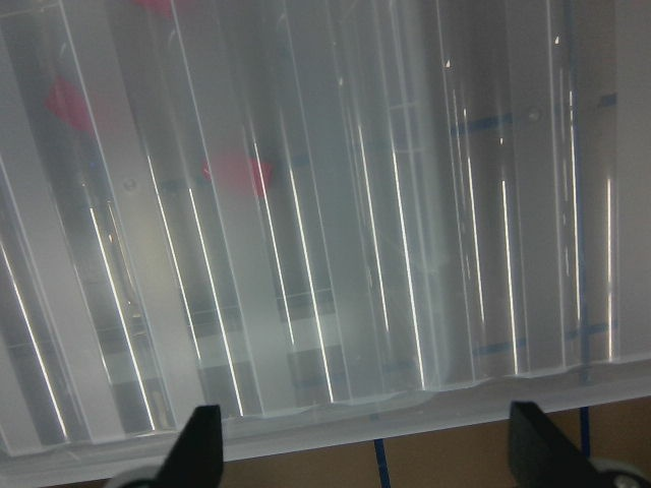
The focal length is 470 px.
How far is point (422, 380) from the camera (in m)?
0.33
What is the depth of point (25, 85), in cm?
27.5
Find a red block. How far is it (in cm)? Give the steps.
Pixel: (66, 102)
Endpoints: (50, 91), (90, 117)
Span in the image = √((90 - 50)² + (117 - 91)²) = 48 px
True span ≈ 2.7 cm
Distance = focal length × true span / span in the image = 470 × 2.7 / 48 = 26.4 cm
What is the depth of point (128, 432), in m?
0.33
